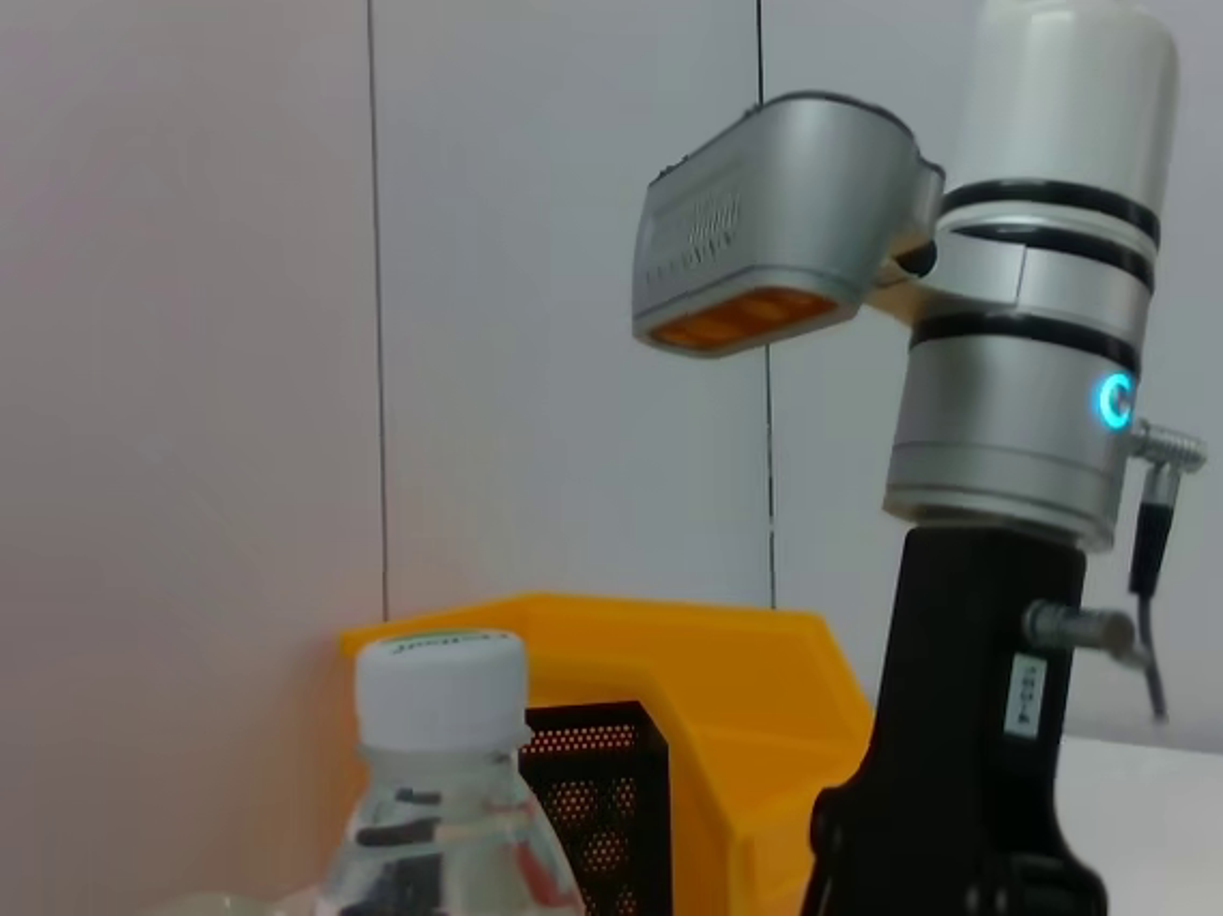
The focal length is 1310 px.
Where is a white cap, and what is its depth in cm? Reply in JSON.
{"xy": [437, 691], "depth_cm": 23.3}
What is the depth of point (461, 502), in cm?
72.0
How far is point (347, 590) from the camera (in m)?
0.647
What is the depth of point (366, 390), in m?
0.664
